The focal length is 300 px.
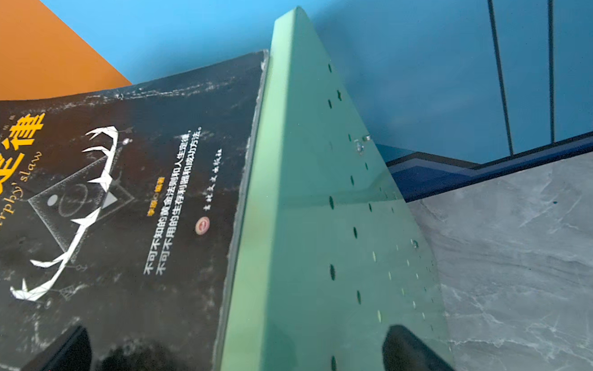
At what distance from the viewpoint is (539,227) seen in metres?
0.395

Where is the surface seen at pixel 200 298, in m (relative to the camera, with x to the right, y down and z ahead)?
(-0.030, 0.033, 0.091)

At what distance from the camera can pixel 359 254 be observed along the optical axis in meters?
0.163

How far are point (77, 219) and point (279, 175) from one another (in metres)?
0.094

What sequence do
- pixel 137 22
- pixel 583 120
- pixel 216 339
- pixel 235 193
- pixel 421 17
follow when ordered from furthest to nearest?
1. pixel 583 120
2. pixel 421 17
3. pixel 137 22
4. pixel 235 193
5. pixel 216 339

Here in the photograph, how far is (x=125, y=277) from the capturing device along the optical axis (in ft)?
0.332

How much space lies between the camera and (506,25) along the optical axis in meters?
0.299

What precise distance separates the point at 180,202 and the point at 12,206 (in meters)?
0.104

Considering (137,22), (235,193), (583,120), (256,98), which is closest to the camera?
(235,193)

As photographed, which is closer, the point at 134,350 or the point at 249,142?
the point at 134,350

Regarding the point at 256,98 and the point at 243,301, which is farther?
the point at 256,98

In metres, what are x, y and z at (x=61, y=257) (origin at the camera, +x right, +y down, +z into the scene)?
(-0.099, 0.029, 0.112)

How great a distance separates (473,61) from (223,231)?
12.57 inches

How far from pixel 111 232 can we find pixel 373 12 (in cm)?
27.0

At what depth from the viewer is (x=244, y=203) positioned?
4.11 inches

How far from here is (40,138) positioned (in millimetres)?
151

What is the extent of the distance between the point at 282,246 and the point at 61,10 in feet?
1.026

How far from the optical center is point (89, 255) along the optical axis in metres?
0.110

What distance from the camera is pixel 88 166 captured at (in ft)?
0.438

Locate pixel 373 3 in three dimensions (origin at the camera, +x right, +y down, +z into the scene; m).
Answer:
(0.063, -0.147, 0.271)

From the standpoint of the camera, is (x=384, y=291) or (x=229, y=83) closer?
(x=229, y=83)

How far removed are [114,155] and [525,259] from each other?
1.389 ft

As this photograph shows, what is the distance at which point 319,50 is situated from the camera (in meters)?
0.178
